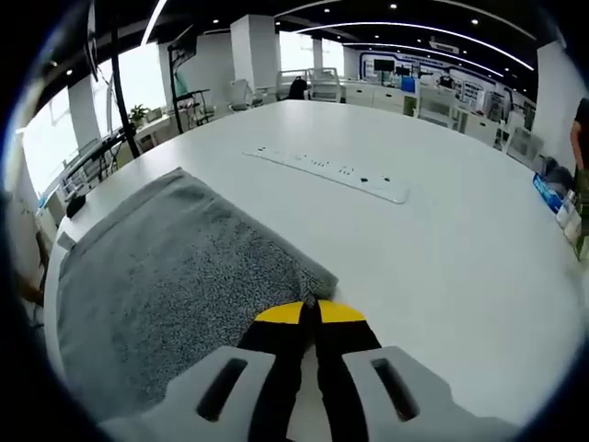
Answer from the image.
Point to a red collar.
not in view

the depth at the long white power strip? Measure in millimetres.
267

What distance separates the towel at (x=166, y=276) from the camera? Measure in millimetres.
135

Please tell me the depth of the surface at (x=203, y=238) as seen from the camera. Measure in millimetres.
167

